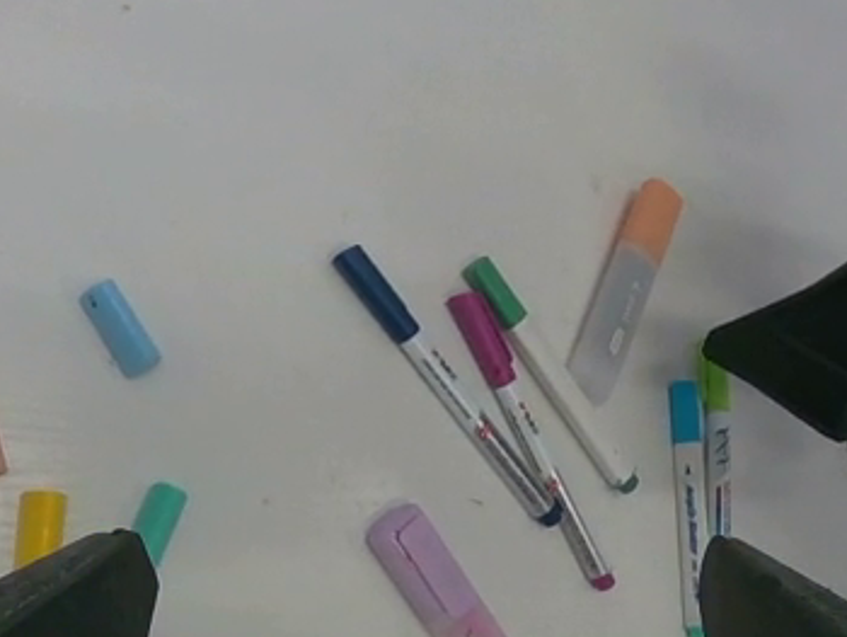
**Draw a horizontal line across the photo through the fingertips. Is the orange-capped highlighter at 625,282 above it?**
yep

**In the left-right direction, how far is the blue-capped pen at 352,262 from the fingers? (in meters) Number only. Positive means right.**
-0.035

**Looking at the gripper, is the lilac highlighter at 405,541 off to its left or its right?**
left

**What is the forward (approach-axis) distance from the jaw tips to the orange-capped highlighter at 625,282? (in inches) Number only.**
9.7

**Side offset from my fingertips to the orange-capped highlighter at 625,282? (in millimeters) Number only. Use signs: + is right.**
80

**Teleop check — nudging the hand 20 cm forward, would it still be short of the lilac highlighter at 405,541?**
nope

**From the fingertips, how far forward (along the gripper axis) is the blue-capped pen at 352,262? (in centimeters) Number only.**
19.3

